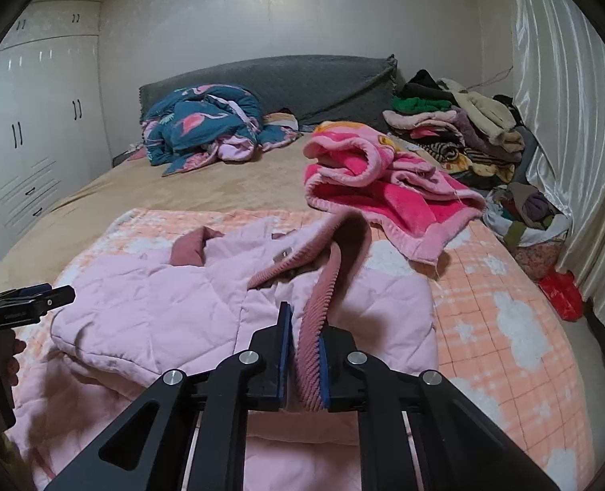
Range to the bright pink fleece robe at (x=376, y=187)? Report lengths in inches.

about 21.4 inches

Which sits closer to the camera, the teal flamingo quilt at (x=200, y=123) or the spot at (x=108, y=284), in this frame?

the spot at (x=108, y=284)

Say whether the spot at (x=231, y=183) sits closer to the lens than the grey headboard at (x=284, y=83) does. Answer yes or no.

yes

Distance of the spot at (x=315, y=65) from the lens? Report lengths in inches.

about 57.7 inches

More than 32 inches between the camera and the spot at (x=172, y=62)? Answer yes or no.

yes

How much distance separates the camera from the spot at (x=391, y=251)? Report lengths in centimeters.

about 42.5 centimeters

